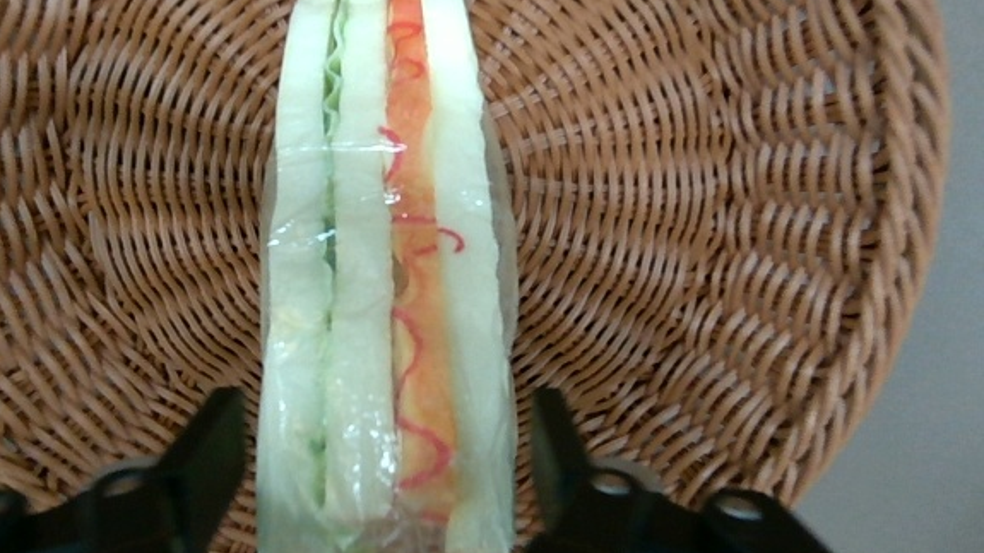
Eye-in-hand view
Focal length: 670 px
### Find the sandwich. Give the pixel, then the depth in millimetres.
(385, 295), 133 mm

